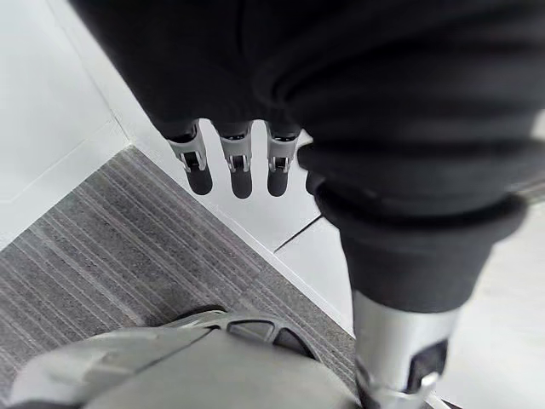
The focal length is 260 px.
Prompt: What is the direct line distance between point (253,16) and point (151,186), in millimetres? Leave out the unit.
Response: 598

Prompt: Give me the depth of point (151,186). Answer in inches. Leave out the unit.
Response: 22.8

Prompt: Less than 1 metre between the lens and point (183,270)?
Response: Yes

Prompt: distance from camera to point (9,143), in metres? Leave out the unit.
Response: 0.397

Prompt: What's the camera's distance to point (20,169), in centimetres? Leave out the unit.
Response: 44.8

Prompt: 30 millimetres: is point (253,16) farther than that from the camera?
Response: Yes

